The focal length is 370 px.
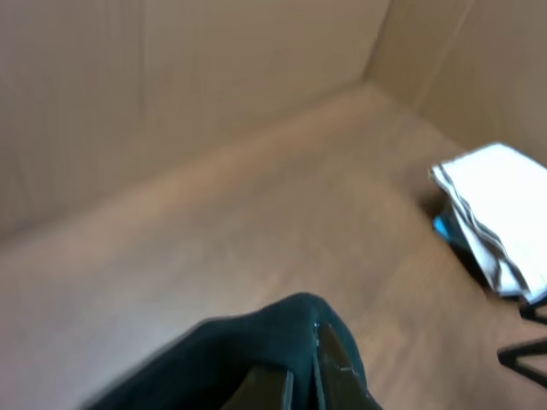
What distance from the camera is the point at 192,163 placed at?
63.1cm

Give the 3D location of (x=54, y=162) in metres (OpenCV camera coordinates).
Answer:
(-0.253, -0.050, 0.450)

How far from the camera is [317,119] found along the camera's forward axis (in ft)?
2.627

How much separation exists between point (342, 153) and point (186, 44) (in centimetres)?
38.6

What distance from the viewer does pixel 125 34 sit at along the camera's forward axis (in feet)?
1.309

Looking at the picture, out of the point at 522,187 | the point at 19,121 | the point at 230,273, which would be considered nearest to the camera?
the point at 19,121

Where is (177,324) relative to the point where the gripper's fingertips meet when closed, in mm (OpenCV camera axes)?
(-123, 111, 365)

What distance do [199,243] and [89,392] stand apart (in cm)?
21.7

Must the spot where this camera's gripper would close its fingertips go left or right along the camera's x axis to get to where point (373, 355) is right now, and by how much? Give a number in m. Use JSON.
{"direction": "right", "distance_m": 0.128}

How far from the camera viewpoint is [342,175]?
704 mm

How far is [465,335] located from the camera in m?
0.545

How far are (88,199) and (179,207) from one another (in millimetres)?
121

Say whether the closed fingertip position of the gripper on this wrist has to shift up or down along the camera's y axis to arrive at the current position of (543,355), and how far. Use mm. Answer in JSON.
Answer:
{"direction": "down", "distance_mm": 94}

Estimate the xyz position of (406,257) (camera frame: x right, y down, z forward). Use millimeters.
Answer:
(227, 90, 615)

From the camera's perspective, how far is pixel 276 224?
1.942 feet

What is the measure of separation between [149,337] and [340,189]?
0.402 m

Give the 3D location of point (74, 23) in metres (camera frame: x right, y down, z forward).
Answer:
(-0.182, -0.168, 0.355)

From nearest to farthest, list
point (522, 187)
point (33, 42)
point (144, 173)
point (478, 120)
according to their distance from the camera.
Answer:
point (33, 42) < point (144, 173) < point (522, 187) < point (478, 120)

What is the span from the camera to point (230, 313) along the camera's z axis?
1.586 ft

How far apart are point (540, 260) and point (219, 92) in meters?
0.583

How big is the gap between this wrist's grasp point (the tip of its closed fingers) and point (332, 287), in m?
0.465

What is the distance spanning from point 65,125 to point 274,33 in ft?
1.065

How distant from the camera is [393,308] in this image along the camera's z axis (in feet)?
1.791

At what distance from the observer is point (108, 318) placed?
446mm

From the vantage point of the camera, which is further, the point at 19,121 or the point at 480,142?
the point at 480,142

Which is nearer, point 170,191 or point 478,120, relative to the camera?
point 170,191

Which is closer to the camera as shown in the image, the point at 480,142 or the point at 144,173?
the point at 144,173
